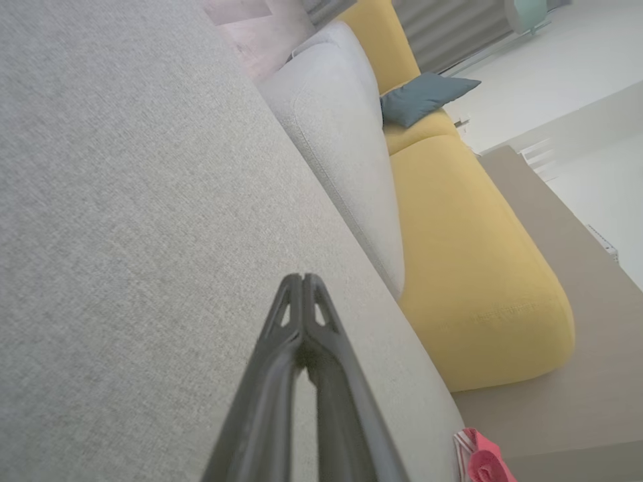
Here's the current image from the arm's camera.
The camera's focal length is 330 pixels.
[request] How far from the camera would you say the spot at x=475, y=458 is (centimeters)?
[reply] about 46.6 cm
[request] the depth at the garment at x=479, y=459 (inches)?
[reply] about 18.3 in
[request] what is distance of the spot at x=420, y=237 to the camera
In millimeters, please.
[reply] about 1062 mm
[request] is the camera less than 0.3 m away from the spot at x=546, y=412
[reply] no
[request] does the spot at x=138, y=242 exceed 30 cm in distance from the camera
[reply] no
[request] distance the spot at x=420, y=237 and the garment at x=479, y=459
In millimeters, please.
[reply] about 686 mm
